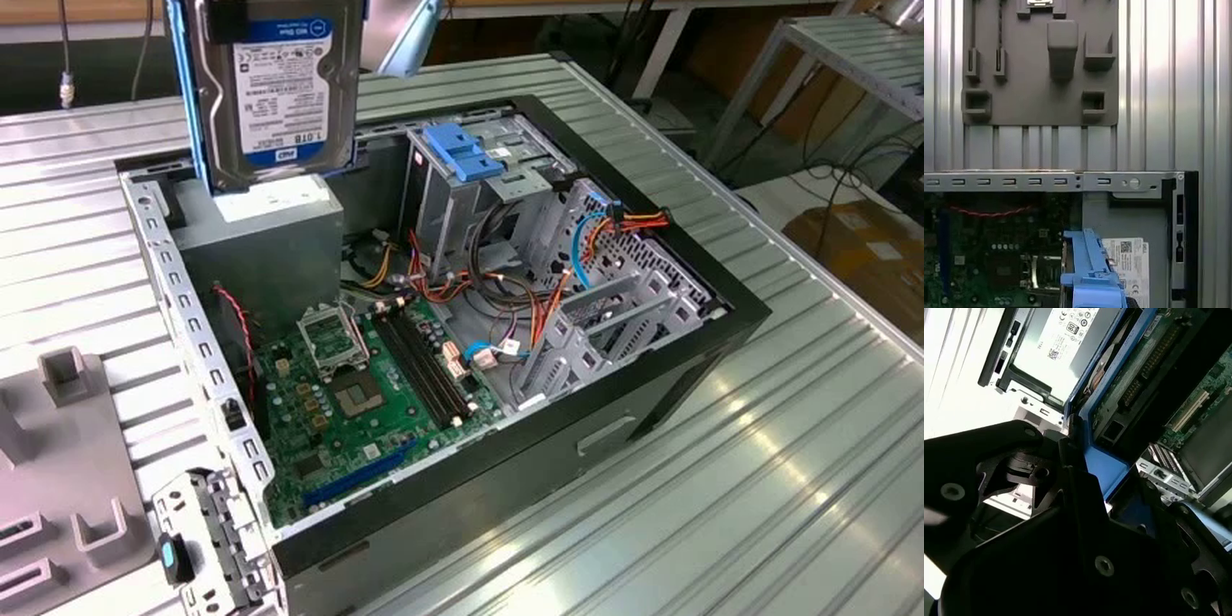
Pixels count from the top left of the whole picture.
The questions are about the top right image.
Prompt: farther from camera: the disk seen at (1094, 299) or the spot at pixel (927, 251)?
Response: spot at pixel (927, 251)

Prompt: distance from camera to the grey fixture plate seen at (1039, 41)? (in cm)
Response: 48.0

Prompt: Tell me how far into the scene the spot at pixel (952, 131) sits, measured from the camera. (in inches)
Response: 18.9

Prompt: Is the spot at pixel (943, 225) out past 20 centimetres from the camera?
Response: yes

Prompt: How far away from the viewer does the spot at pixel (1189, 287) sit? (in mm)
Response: 312

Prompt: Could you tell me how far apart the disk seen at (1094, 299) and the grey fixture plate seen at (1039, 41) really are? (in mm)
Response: 417

